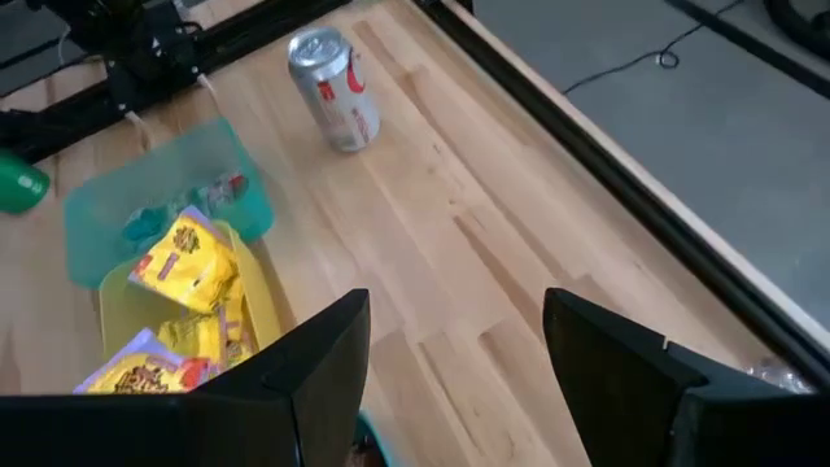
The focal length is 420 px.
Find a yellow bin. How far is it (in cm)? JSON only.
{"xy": [136, 309], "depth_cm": 38.5}
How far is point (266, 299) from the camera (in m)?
0.41
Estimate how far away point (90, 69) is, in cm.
65.1
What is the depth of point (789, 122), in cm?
139.0
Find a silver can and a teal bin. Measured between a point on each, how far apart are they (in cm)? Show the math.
Silver can: at (324, 69), depth ~ 38.5 cm
Teal bin: at (122, 209), depth ~ 46.3 cm
Gap in the image plane ~ 27.5 cm
Depth gap = 46.3 - 38.5 = 7.8 cm
Distance = sqrt(gap in the image plane**2 + depth gap**2) = sqrt(27.5**2 + 7.8**2) = 28.6 cm
